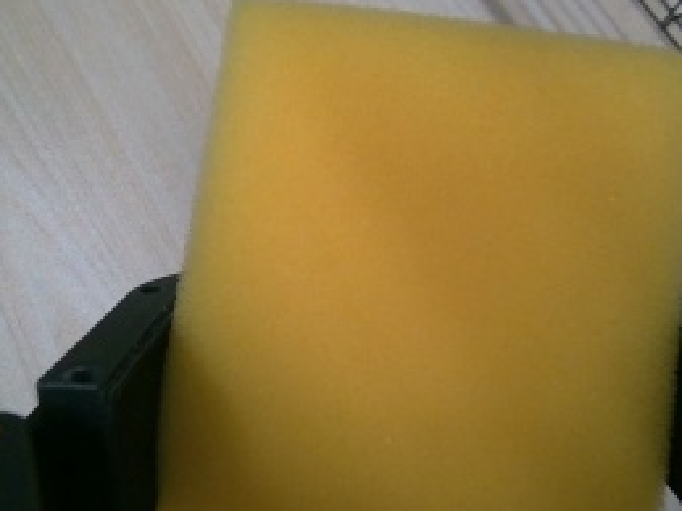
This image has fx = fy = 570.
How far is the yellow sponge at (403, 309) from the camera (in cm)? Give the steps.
Physical size: about 6.2 cm
Endpoints: (180, 285), (675, 340)
Size in the image = sqrt((675 - 180)^2 + (340 - 285)^2) = 498 px
Depth = focal length * physical size / size in the image = 570 * 6.2 / 498 = 7.1 cm
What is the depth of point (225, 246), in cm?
7.0
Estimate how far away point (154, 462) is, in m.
0.071
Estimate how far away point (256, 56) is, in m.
0.071
